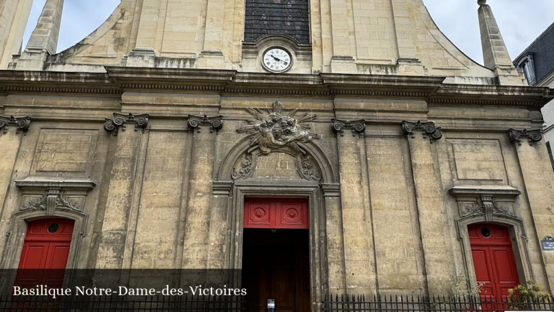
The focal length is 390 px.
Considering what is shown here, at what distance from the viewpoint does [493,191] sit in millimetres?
10031

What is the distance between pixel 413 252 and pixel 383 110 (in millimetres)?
3723

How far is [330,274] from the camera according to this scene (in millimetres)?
8906

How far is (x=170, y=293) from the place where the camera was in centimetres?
853

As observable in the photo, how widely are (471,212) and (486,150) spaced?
1911 mm

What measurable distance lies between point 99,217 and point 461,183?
30.3ft

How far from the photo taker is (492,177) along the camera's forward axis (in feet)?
34.1

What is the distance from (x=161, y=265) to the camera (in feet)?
29.0

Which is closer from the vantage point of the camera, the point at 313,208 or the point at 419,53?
the point at 313,208

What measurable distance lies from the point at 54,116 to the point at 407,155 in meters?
9.35

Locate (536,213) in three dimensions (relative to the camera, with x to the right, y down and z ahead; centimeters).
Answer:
(661, 147, 998)

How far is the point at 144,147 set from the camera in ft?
32.4

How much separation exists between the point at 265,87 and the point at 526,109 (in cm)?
740

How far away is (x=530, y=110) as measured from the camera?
11141 mm

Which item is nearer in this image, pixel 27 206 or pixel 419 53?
pixel 27 206

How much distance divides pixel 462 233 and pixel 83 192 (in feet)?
31.2

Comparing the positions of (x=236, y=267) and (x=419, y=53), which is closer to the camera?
(x=236, y=267)

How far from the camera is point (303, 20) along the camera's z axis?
12195mm

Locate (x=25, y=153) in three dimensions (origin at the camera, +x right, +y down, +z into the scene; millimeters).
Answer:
(-6497, -63, 10094)

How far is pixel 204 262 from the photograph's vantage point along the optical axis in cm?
885

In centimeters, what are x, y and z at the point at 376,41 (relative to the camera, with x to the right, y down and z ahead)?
(294, -336, 1154)
